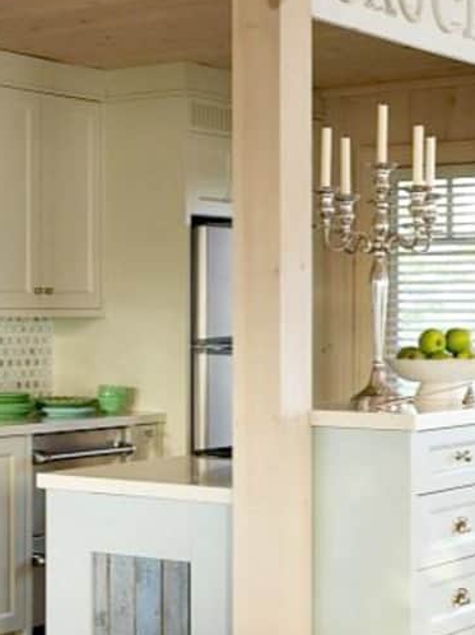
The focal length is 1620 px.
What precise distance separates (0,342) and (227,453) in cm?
161

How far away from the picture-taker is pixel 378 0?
4.09 meters

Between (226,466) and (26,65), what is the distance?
2.81 m

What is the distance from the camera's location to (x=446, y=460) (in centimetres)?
385

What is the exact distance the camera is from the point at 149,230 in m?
6.84

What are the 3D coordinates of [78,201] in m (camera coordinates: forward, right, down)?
(6.84, -0.67, -0.49)

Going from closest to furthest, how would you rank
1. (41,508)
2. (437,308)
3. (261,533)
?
(261,533) → (41,508) → (437,308)

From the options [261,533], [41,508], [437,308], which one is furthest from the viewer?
[437,308]

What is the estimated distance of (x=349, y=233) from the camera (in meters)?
4.21

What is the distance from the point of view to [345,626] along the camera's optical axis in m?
3.79

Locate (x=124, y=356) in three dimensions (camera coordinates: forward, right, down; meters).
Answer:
(6.96, -0.49, 0.17)

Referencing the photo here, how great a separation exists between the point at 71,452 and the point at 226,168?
148 centimetres

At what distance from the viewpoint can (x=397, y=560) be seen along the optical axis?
3708 millimetres

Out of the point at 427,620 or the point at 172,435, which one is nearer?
the point at 427,620

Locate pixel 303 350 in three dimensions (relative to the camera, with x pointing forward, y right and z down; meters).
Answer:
(3.82, 0.16, 0.08)

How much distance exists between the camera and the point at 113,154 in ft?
22.8

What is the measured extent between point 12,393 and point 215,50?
63.8 inches

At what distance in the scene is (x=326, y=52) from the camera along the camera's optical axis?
656 cm

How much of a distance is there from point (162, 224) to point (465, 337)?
99.9 inches

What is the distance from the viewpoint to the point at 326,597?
3.82 m

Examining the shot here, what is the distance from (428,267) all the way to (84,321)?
158cm

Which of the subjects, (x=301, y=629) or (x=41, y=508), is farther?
(x=41, y=508)

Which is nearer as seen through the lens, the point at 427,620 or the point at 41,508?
the point at 427,620
